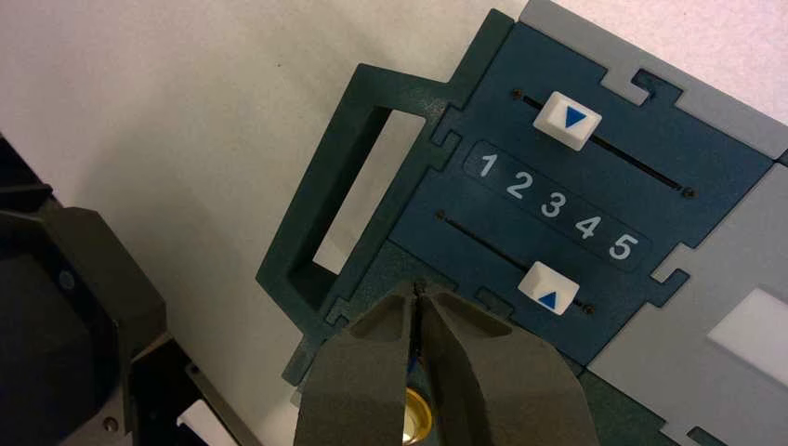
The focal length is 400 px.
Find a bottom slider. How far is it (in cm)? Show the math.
Position in the image: (547, 287)
Edge pixels: (539, 303), (558, 272)
Span in pixels = √((558 − 539)² + (303 − 272)²) = 36 px
Actual span ≈ 1.4 cm
Distance from the camera = focal length × actual span ÷ span in pixels = 400 × 1.4 ÷ 36 = 15.6 cm
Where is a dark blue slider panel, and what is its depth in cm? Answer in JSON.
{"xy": [642, 139], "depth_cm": 14.0}
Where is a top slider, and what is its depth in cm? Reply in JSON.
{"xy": [570, 120], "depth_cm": 13.2}
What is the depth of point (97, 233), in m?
0.217
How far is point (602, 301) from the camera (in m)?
0.155
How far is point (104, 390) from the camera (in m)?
0.212
